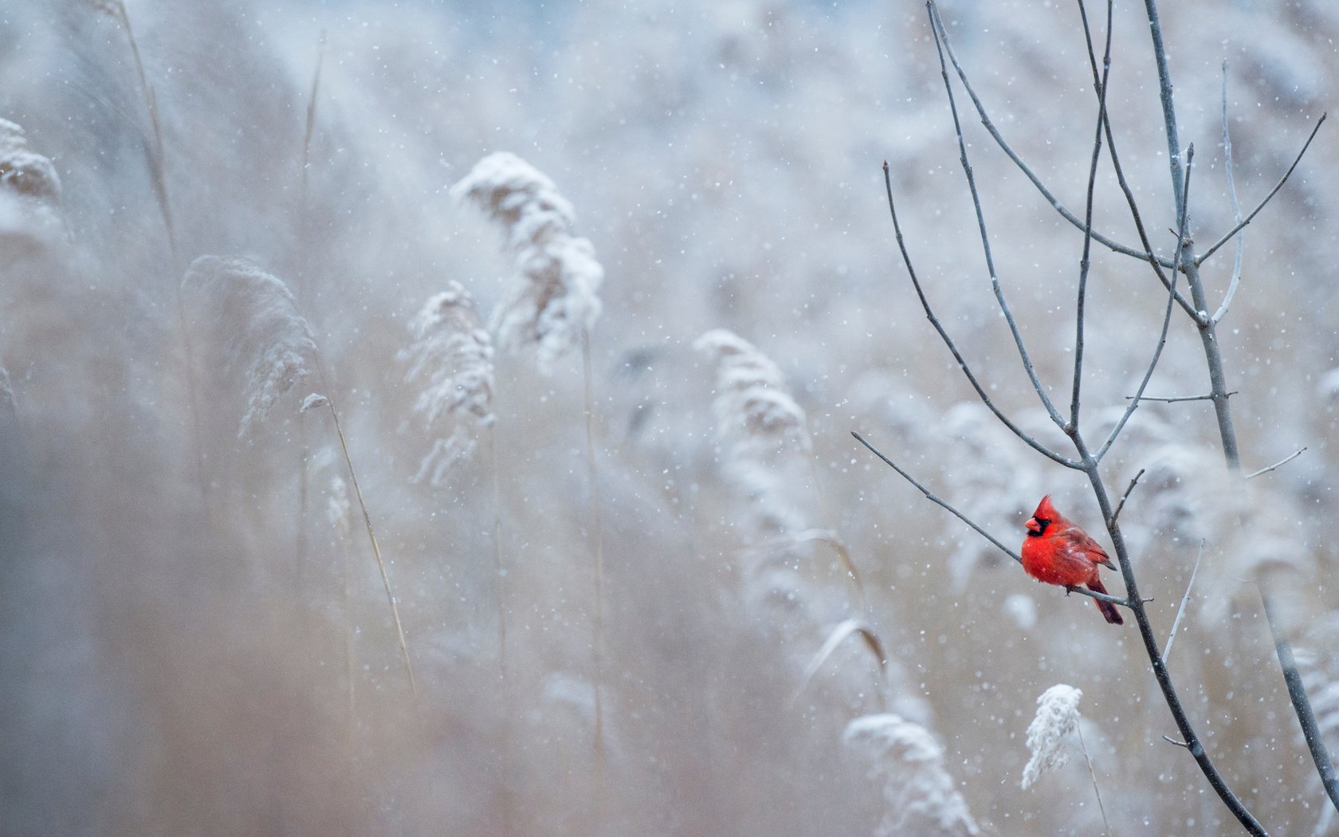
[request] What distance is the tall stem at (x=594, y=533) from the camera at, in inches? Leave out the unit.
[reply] 94.5
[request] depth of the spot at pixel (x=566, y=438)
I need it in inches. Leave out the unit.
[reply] 95.3
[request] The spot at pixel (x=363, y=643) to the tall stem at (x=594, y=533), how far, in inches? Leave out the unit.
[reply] 19.9
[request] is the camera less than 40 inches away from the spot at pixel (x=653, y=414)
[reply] no
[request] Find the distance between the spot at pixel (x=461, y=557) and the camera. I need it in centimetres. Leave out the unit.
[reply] 241.0
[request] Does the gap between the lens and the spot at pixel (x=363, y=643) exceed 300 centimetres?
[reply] no
